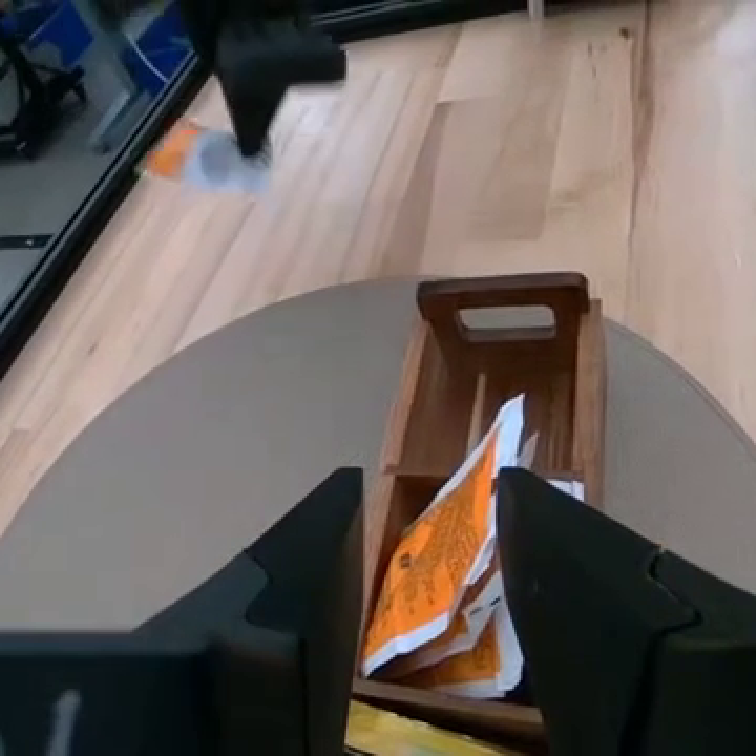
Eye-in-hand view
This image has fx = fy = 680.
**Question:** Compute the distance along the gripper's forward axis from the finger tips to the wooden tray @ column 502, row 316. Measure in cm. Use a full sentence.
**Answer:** Along the tool axis, the wooden tray @ column 502, row 316 sits beyond the tool tip by 19.7 centimeters.

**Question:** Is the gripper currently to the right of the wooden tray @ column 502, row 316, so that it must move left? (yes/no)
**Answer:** no

